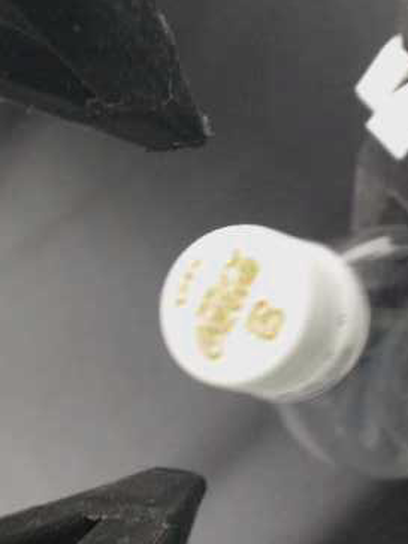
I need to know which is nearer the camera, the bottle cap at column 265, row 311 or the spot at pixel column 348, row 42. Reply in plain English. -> Between the bottle cap at column 265, row 311 and the spot at pixel column 348, row 42, the one that comes first in depth is the bottle cap at column 265, row 311.
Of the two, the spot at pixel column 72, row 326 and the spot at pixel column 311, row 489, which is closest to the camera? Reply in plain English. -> When the spot at pixel column 72, row 326 and the spot at pixel column 311, row 489 are compared by distance to the camera, the closer is the spot at pixel column 311, row 489.
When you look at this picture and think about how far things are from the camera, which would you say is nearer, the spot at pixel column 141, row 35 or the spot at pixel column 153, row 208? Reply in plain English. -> When the spot at pixel column 141, row 35 and the spot at pixel column 153, row 208 are compared by distance to the camera, the closer is the spot at pixel column 141, row 35.
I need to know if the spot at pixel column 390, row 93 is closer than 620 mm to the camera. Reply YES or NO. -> YES.
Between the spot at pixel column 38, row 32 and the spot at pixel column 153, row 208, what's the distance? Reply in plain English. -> A straight line from the spot at pixel column 38, row 32 to the spot at pixel column 153, row 208 would be 323 mm long.
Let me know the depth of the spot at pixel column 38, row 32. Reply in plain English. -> Measured from the camera, the spot at pixel column 38, row 32 is 111 mm away.
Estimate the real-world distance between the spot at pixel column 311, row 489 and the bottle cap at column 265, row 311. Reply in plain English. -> A straight line from the spot at pixel column 311, row 489 to the bottle cap at column 265, row 311 would be 214 mm long.
